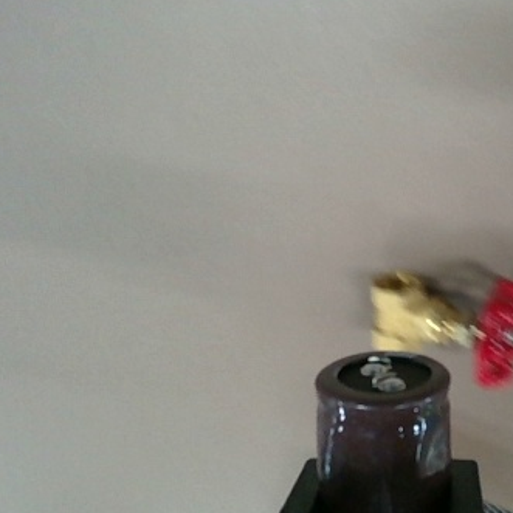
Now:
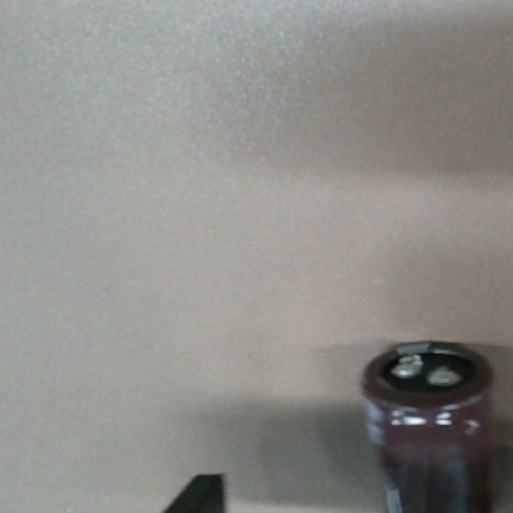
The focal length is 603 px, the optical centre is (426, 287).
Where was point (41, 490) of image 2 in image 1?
[98, 225]
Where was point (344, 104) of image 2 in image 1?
[284, 25]
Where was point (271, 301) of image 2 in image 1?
[238, 127]
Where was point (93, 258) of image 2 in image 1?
[145, 90]
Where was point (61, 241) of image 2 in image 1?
[128, 78]
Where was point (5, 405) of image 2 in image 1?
[84, 170]
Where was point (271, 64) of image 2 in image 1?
out of view
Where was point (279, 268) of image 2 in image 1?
[244, 109]
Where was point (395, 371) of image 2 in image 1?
moved
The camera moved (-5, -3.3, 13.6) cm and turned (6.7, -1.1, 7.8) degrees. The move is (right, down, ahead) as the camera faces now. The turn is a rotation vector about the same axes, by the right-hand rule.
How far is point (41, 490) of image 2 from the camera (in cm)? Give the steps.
In image 1: (98, 225)
Lens distortion: too large to triangulate
Depth ≈ 17.4 cm
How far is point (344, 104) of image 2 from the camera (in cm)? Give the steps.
In image 1: (284, 25)
Lens distortion: small
With the camera's turn undone = (284, 25) rotated by (-6.7, 1.1, -7.8) degrees = (274, 125)
Disparity in x = 274 - 344 = -70 px
Pixels from centre = 274 - 426 = -152 px
Depth = (focal length · move right - pixels from centre · move ahead) / disparity = (603 · (-5) - (-152) · 13.6) / (-70) = (-3015 - (-2067.2)) / (-70) = -947.8 / (-70) = 13.5 cm
